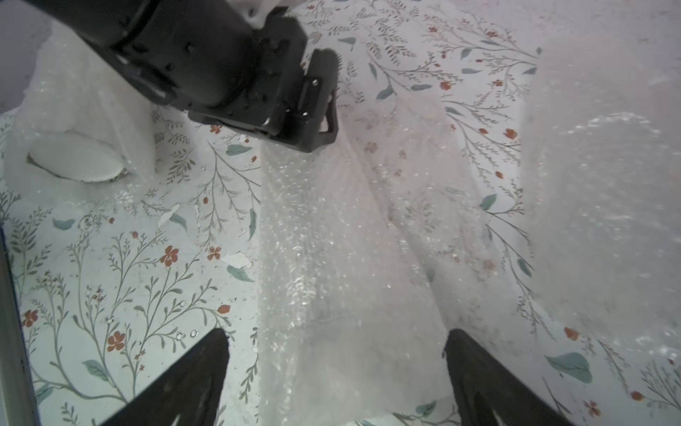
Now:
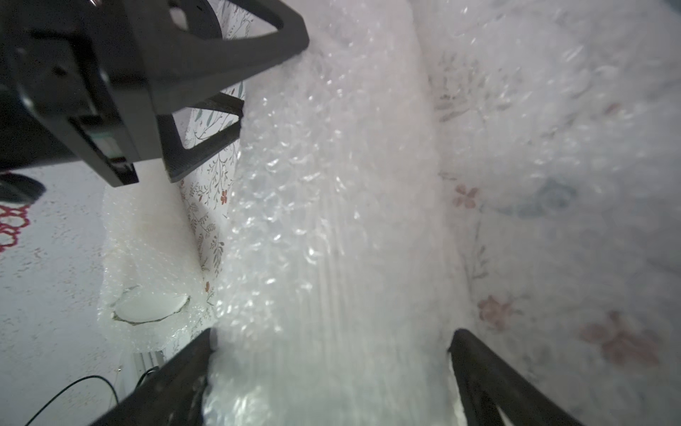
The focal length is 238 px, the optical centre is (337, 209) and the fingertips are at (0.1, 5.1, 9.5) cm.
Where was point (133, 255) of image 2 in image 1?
[105, 107]
